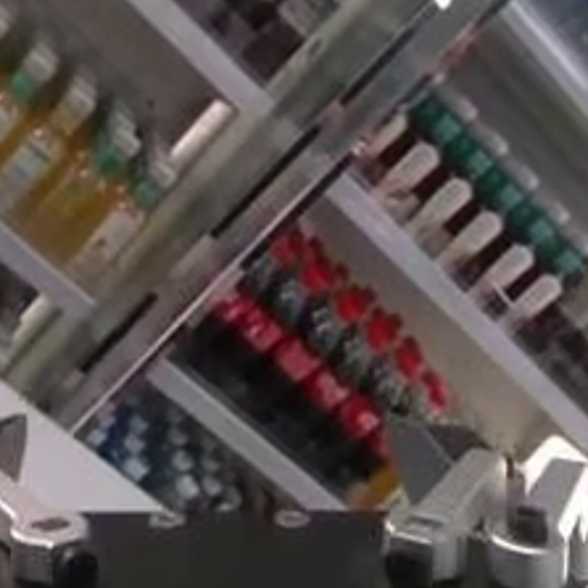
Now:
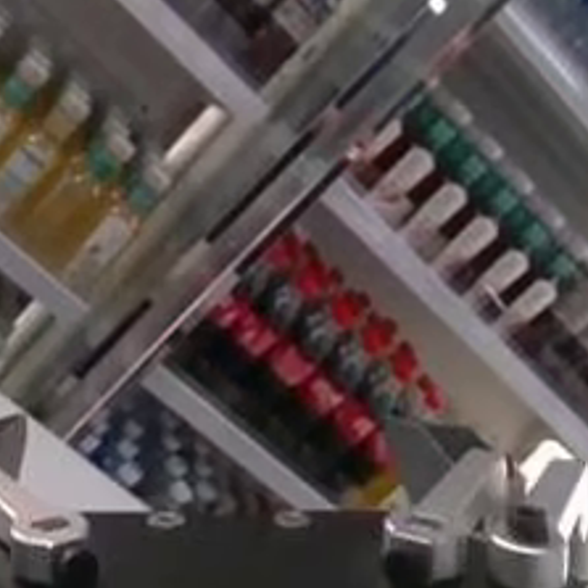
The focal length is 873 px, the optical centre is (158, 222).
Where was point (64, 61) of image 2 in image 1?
[70, 56]
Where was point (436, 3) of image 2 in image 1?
out of view
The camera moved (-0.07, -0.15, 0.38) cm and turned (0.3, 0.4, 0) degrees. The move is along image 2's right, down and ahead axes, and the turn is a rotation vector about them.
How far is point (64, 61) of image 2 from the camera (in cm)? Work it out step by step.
In image 1: (70, 56)
Lens distortion: small
Corrected for the turn = (70, 56) rotated by (-0.3, -0.4, 0) degrees = (64, 61)
Disparity in x = 64 - 64 = 0 px, too small to triangulate
Depth by eye ≈ 125.6 cm
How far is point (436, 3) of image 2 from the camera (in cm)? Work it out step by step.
In image 1: out of view, so can't triangulate
Depth by eye ≈ 101.2 cm
